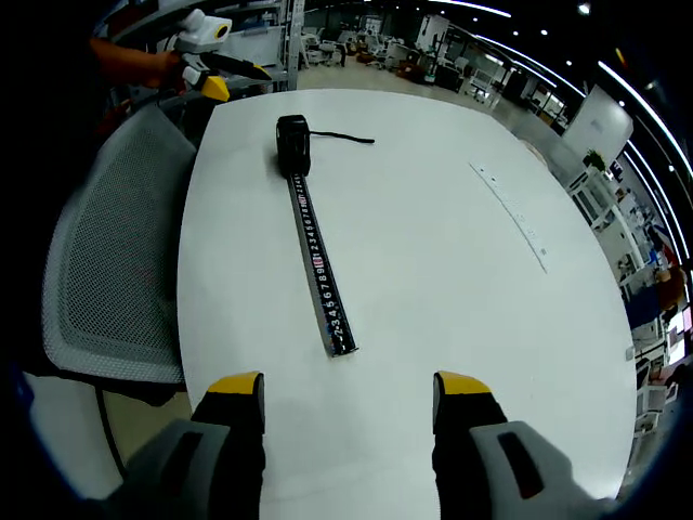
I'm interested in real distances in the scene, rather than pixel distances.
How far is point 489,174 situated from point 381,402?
528 millimetres

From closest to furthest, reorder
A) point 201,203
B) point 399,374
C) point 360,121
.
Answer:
point 399,374 < point 201,203 < point 360,121

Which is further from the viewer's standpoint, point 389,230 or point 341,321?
point 389,230

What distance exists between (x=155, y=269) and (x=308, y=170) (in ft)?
0.864

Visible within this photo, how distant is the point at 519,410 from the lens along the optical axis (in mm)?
202

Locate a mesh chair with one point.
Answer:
[109, 261]

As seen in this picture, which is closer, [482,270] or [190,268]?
[190,268]

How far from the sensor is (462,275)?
0.287m

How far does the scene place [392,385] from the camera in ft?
0.689

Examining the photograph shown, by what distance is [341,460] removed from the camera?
0.542ft

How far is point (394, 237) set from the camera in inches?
11.72

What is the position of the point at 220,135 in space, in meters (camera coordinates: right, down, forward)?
(-0.280, -0.284, 0.374)

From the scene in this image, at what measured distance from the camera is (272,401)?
7.30 inches

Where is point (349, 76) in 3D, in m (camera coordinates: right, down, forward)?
(-0.022, -3.123, 2.765)

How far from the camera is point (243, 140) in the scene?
36.9 centimetres

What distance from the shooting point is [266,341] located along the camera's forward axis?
0.697ft

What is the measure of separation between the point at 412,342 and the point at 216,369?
210 mm

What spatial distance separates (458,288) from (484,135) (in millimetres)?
650
